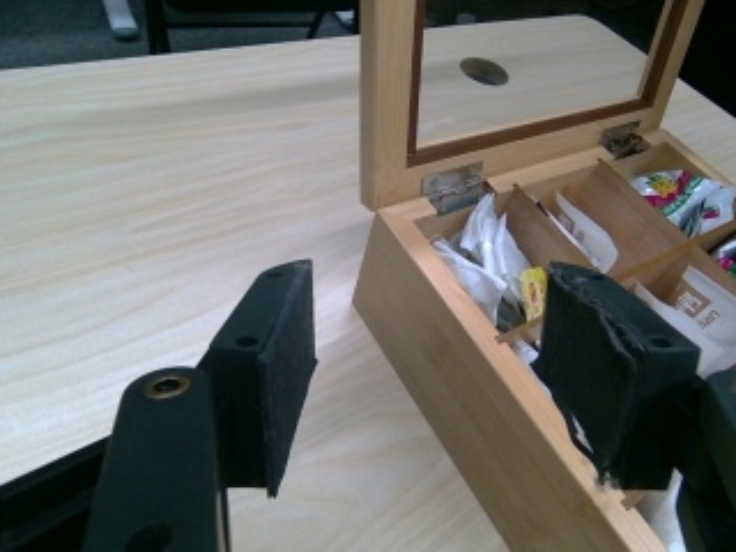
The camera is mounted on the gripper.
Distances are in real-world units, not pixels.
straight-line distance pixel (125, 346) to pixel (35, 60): 149.1 cm
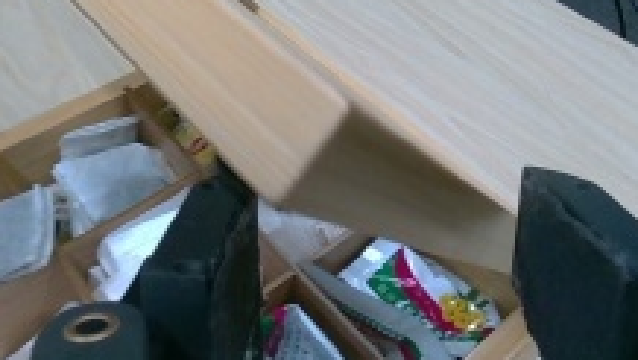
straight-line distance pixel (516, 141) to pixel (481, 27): 12.0 cm
